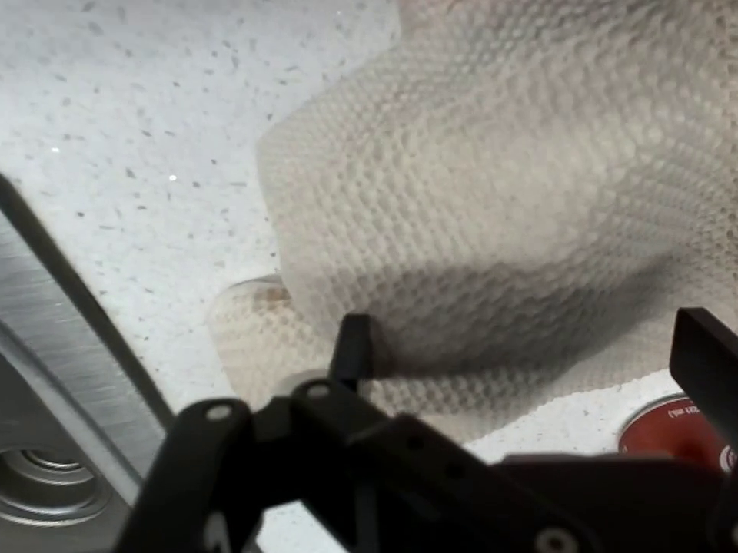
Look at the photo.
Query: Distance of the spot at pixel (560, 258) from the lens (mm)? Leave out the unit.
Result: 149
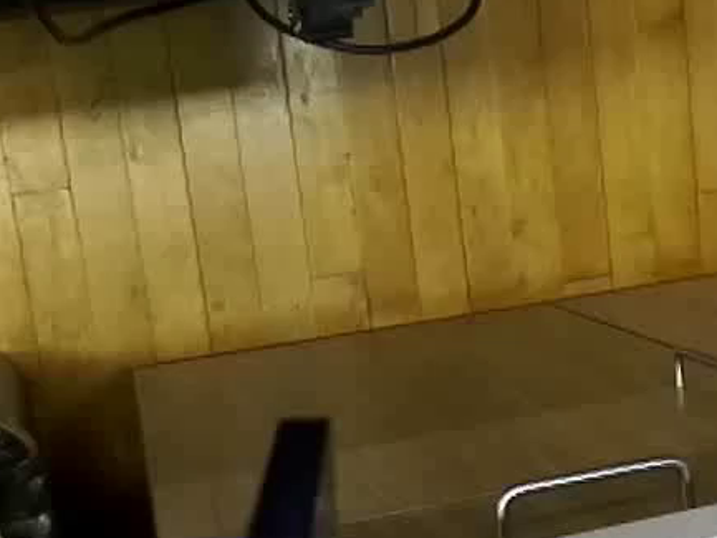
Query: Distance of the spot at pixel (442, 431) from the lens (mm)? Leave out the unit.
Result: 829
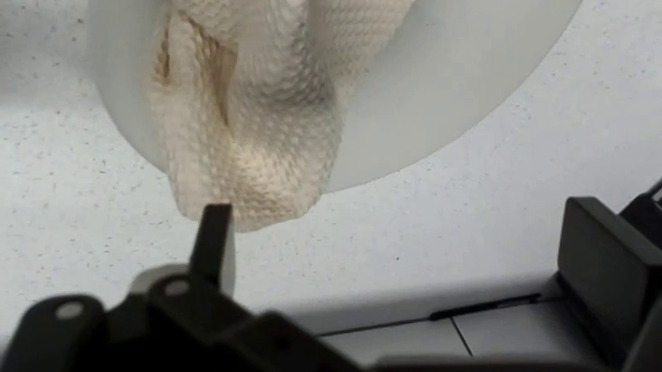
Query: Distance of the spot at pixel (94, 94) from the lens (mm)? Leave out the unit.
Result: 311
